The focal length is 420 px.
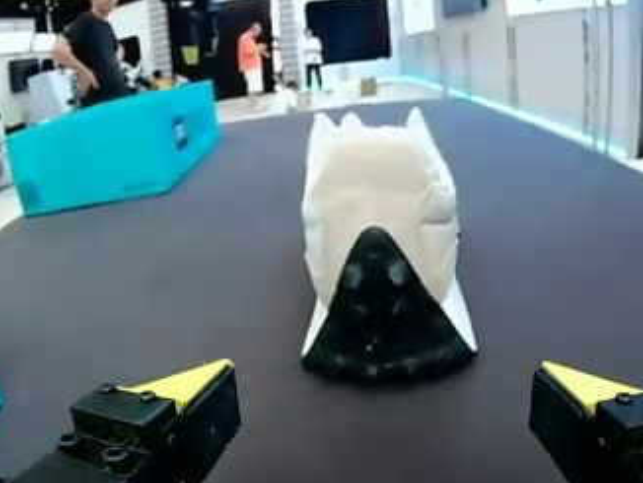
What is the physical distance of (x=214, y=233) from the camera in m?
0.422

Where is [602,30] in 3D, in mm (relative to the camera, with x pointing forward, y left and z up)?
(2699, -2410, 1851)

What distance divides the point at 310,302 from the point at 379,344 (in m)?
0.103

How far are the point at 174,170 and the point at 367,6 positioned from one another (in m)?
7.111

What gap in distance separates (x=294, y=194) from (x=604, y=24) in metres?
3.736

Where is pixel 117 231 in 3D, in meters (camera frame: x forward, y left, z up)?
(0.468, 0.251, 0.008)

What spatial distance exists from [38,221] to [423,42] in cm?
722.3

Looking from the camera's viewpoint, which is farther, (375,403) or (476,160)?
(476,160)

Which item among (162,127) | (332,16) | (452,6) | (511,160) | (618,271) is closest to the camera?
(618,271)

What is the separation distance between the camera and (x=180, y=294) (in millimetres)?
318

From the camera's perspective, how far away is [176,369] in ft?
0.775

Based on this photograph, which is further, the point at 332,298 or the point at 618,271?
the point at 618,271

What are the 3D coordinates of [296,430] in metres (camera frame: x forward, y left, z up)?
(0.187, 0.014, -0.091)

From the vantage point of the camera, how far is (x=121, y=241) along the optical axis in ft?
1.428

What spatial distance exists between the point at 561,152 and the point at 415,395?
50.3 centimetres

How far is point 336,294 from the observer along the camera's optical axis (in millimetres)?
188

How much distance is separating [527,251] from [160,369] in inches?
11.03

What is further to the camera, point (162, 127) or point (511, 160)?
point (162, 127)

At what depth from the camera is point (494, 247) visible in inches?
12.53

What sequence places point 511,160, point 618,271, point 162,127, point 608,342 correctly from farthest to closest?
point 162,127, point 511,160, point 618,271, point 608,342

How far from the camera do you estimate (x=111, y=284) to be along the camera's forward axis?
0.344m

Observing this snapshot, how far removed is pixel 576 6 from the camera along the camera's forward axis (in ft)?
9.608

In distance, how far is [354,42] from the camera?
6.730m
